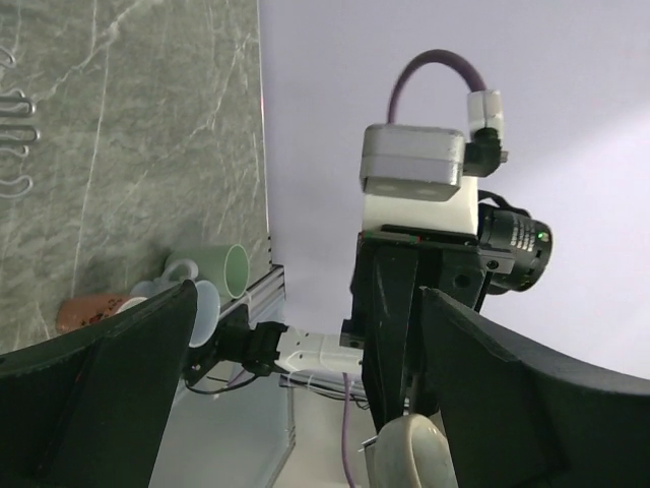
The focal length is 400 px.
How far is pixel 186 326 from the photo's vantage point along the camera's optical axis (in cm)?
14.0

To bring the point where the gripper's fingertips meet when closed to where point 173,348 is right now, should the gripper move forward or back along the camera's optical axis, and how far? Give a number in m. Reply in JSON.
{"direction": "back", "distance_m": 0.022}

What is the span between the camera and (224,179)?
0.714m

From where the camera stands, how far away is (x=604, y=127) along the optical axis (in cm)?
70.8

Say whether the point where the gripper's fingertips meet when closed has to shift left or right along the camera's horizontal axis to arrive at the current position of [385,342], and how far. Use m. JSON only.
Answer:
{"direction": "right", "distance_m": 0.036}

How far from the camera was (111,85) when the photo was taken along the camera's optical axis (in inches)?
18.34

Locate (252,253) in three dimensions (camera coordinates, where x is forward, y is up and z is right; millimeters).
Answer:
(836, -15, -149)

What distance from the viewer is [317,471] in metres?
1.173

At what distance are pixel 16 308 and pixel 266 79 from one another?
65.9cm

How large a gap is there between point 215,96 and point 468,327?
663 millimetres

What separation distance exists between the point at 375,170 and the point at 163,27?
520mm

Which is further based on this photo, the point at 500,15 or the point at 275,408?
the point at 275,408

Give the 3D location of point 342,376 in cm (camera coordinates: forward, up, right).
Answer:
(100.4, -32.8, 4.8)

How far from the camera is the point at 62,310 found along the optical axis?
42.6 centimetres

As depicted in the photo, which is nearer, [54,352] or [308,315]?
[54,352]

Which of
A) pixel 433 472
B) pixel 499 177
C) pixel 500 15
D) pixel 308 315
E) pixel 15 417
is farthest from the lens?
pixel 308 315

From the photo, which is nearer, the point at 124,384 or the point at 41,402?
the point at 41,402

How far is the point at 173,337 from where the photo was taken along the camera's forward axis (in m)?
0.127

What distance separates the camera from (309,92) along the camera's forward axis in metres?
0.842

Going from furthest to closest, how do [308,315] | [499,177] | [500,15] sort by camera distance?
[308,315]
[499,177]
[500,15]

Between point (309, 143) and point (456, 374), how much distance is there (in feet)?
2.661

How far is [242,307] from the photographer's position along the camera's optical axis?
2.615 feet

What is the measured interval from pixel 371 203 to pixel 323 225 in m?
0.719

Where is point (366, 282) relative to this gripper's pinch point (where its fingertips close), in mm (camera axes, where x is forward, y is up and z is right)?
(62, -1, 28)

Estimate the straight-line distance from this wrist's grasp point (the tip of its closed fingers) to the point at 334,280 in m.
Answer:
0.810

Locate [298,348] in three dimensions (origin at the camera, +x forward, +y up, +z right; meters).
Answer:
(0.635, -0.162, -0.041)

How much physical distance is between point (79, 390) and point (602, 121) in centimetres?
87.2
